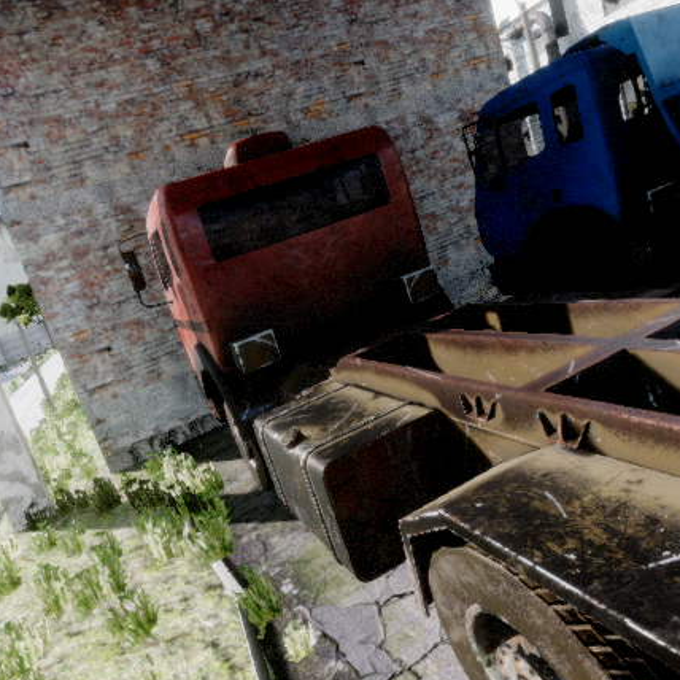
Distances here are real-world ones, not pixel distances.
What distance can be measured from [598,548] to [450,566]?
32.2 inches

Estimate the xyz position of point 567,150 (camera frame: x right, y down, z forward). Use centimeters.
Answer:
(274, -233, 670)

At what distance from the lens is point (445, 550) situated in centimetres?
244

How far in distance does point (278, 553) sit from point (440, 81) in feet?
32.6

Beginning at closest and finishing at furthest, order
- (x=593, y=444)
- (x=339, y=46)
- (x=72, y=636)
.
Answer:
(x=593, y=444), (x=72, y=636), (x=339, y=46)

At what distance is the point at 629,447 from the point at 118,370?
7.89m

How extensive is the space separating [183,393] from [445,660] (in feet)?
21.9

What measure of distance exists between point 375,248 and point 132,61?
576cm

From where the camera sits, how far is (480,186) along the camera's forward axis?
7605 millimetres

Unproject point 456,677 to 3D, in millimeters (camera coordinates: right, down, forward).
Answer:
(659, 1981, 3095)

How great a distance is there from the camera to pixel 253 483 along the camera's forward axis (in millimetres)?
6426

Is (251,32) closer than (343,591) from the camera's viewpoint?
No

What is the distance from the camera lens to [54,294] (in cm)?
781

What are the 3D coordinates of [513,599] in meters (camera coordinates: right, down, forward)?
(0.65, 1.01, 2.07)

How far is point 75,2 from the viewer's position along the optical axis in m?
7.74

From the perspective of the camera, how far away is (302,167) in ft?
18.3

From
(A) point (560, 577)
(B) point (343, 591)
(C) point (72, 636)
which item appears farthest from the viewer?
(C) point (72, 636)

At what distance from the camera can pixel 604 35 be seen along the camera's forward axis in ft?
19.4

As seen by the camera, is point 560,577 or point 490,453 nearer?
point 560,577

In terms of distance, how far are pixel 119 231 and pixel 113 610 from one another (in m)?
6.08

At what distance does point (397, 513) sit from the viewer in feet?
10.5

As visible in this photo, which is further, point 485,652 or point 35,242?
point 35,242

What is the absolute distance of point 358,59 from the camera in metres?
10.0
